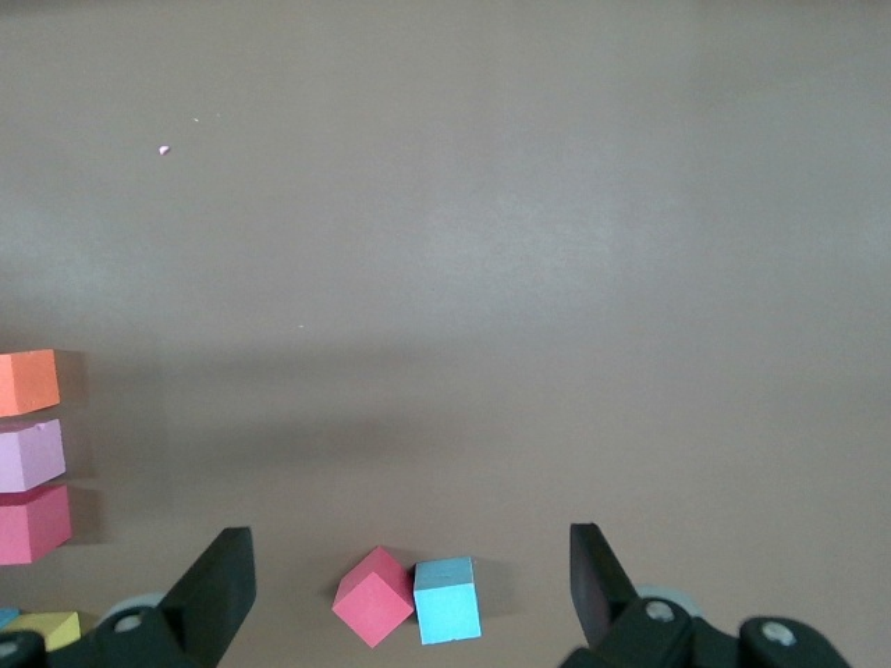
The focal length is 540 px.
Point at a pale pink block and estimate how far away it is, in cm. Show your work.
Pixel: (32, 458)
Endpoints: (30, 421), (33, 487)
Size in pixels = √((33 - 30)² + (487 - 421)²) = 66 px
Physical size ≈ 6.5 cm
Depth = focal length · physical size / size in pixels = 540 · 6.5 / 66 = 53.2 cm
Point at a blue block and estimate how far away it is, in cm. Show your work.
Pixel: (447, 604)
Endpoints: (415, 604), (477, 596)
Size in pixels = √((477 - 415)² + (604 - 596)²) = 63 px
Physical size ≈ 6.4 cm
Depth = focal length · physical size / size in pixels = 540 · 6.4 / 63 = 54.9 cm
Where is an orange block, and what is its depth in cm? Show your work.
Pixel: (29, 382)
Endpoints: (23, 352), (30, 411)
Size in pixels = √((30 - 23)² + (411 - 352)²) = 59 px
Physical size ≈ 5.9 cm
Depth = focal length · physical size / size in pixels = 540 · 5.9 / 59 = 54.0 cm
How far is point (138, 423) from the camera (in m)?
0.578
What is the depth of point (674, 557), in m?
0.604
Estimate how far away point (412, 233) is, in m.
0.568
